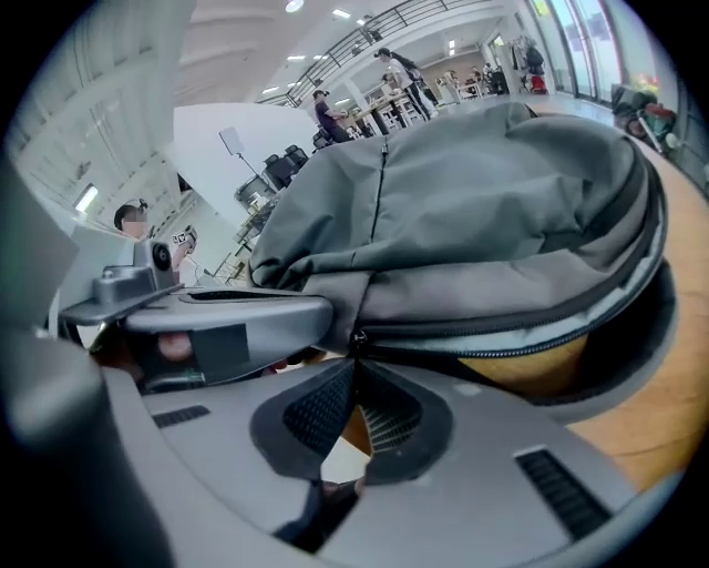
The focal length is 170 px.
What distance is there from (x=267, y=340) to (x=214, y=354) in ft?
0.078

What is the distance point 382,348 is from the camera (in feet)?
0.355

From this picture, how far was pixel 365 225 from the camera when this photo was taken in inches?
6.75

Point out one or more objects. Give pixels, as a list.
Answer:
- zipper (530,348)

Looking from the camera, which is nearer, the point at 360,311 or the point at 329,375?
the point at 329,375

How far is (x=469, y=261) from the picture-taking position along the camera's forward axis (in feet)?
0.313

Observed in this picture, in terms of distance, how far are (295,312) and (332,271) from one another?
68 millimetres

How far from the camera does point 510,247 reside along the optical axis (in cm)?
8.3

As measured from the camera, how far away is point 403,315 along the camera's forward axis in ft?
0.346

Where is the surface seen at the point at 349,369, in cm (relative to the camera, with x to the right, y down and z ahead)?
(-0.4, 5.6, 9.5)

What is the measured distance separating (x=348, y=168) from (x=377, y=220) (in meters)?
0.128

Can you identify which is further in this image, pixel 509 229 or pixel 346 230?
pixel 346 230

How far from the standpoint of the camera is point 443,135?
17.1cm

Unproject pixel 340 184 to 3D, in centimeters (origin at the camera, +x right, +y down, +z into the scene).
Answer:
(-2.3, -13.6, 22.4)

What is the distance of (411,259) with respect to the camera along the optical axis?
11.2 cm

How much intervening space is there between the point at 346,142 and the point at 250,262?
25.2cm

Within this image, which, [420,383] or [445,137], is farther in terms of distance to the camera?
[445,137]

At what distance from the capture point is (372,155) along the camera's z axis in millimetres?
218
